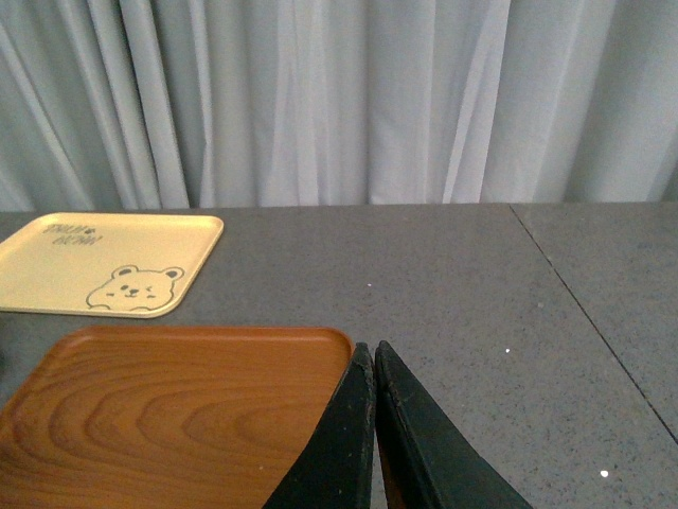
Euclidean distance pixel (70, 18) to the pale curtain at (339, 95) = 36.2 centimeters
the pale curtain at (339, 95) distance to camera = 61.7 centimeters
range offset pixel (43, 167) behind pixel (202, 275) = 13.1 centimeters
pixel (461, 197) vs pixel (613, 388) nearer = Pixel (613, 388)
